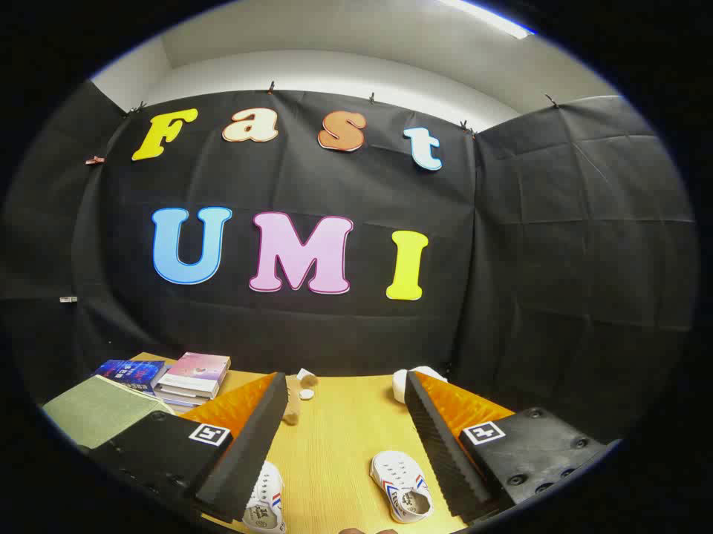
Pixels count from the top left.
Between the surface at 394,142 and the wooden table at pixel 336,438, the object deeper in the scene is the surface at 394,142.
The segment joining the wooden table at pixel 336,438 and the surface at 319,134 has a length of 111.4 centimeters.
Measured from the camera, the closer of the surface at 319,134 and the surface at 228,362 is the surface at 228,362.
The segment joining the surface at 394,142 and the surface at 251,328 has a length of 100.9 centimeters.
Looking through the camera, the surface at 251,328 is about 77.0 centimeters away.
The surface at 275,198 has a depth from the camera of 77.8 centimeters.
Along the camera's viewing axis, the surface at 559,285 is 61.0 centimeters out.
